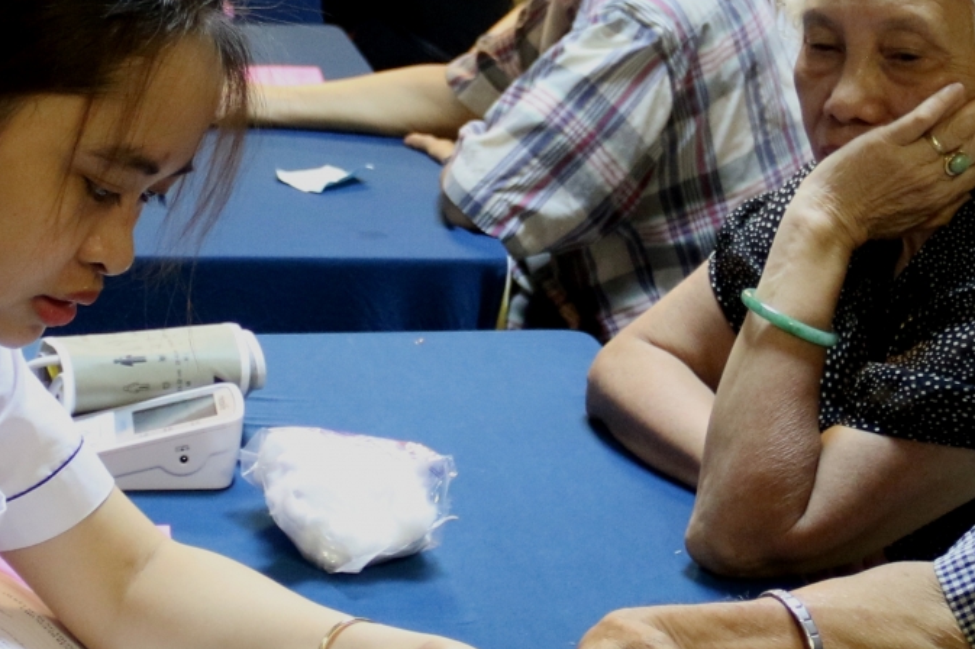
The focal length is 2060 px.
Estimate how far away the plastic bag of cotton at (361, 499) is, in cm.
181.6
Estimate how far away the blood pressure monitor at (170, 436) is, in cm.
195.3
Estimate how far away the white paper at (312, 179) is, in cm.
315.8
